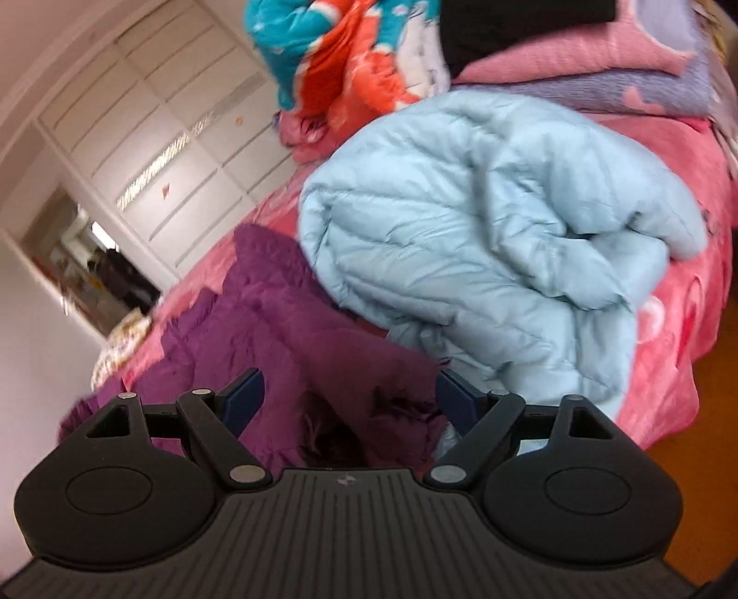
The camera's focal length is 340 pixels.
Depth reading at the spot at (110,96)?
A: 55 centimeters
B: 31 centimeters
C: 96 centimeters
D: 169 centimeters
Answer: D
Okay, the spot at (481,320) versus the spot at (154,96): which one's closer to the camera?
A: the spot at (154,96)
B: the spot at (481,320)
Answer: B
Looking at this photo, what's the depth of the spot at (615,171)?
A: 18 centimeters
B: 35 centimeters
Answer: A
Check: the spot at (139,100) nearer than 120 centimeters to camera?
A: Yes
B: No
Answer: B
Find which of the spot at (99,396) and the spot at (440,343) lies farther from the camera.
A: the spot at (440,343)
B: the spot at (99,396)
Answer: B
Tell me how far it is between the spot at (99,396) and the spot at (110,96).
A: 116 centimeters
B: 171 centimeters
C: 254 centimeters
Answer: C
